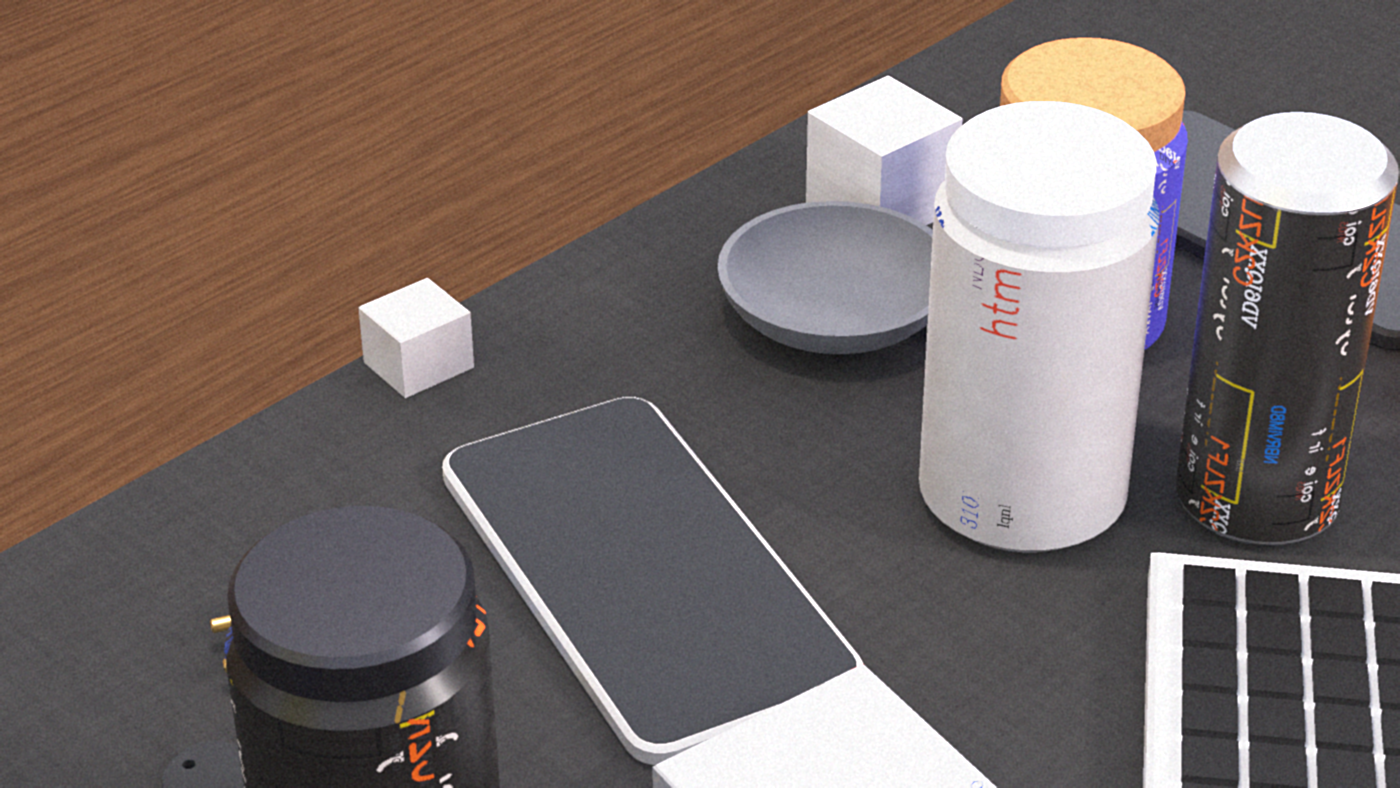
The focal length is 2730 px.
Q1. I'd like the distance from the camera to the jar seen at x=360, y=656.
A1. roughly 65.9 cm

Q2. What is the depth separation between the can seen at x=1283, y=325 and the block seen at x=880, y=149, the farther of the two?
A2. roughly 17.2 cm

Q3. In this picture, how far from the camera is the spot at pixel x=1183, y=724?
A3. roughly 78.4 cm

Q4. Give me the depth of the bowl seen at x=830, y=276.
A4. roughly 98.9 cm

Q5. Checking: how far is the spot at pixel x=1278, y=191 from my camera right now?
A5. roughly 79.5 cm

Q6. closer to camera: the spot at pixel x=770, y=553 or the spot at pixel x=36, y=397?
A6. the spot at pixel x=770, y=553

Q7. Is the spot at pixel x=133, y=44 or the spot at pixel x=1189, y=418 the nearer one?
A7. the spot at pixel x=1189, y=418

